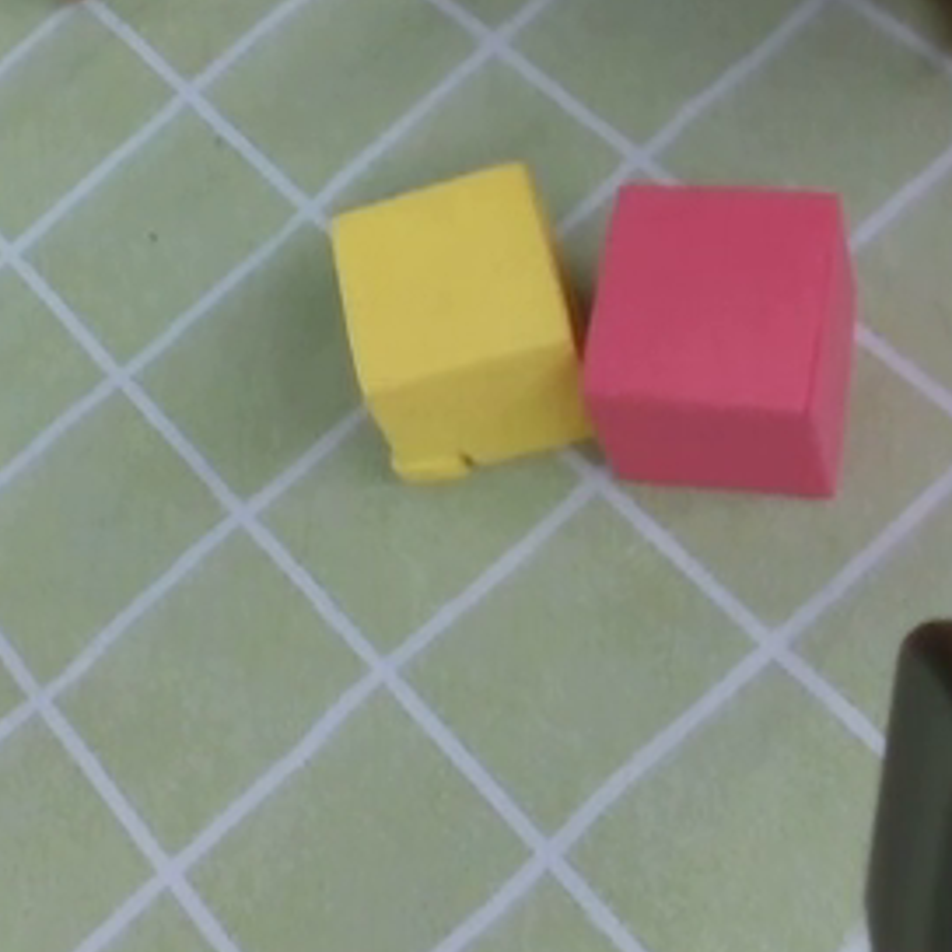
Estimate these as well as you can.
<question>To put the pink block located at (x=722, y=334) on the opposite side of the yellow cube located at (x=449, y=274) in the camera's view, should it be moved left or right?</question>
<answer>Left</answer>
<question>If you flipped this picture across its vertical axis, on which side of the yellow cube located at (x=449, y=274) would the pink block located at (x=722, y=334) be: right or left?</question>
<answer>Left</answer>
